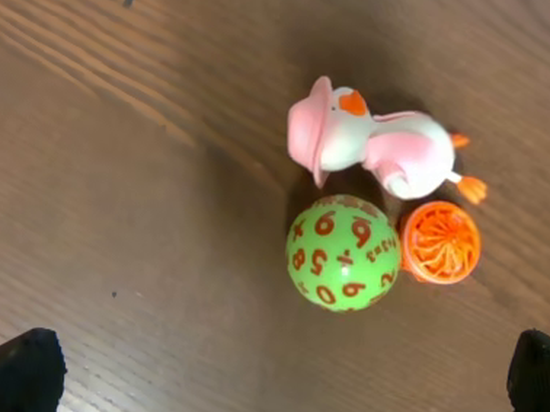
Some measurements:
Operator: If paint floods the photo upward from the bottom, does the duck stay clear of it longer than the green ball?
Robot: Yes.
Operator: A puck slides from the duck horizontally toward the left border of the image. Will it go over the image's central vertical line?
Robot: Yes.
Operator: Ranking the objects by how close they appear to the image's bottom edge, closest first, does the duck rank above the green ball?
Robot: No.
